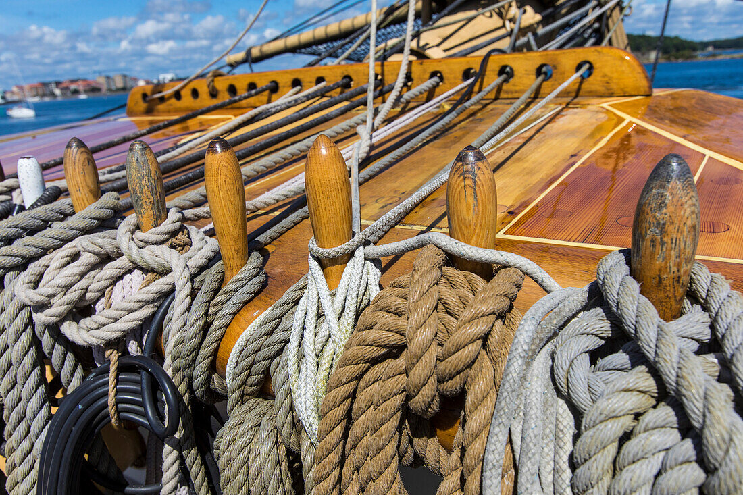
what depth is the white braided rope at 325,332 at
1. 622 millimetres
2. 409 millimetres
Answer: 1
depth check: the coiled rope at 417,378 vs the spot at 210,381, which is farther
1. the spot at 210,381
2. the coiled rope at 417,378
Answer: 1
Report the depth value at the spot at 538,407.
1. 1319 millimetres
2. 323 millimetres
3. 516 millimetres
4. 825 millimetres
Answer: 3
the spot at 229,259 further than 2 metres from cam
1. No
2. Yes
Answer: 1
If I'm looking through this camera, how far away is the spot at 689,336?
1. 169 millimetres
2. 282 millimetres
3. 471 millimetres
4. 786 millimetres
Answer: 3
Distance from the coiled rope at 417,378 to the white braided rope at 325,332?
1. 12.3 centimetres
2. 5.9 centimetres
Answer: 1
